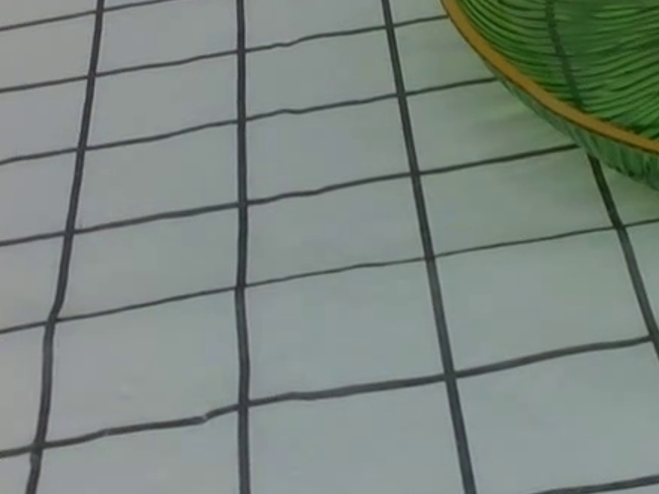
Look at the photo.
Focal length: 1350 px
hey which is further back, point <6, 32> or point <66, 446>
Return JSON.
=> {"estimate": "point <6, 32>"}
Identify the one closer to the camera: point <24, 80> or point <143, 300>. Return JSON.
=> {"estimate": "point <143, 300>"}
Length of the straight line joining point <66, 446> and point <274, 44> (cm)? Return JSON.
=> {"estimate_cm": 16.9}
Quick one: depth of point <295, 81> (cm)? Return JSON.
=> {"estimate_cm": 40.9}
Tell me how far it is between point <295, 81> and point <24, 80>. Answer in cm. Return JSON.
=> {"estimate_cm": 8.9}
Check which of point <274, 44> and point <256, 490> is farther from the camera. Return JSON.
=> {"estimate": "point <274, 44>"}
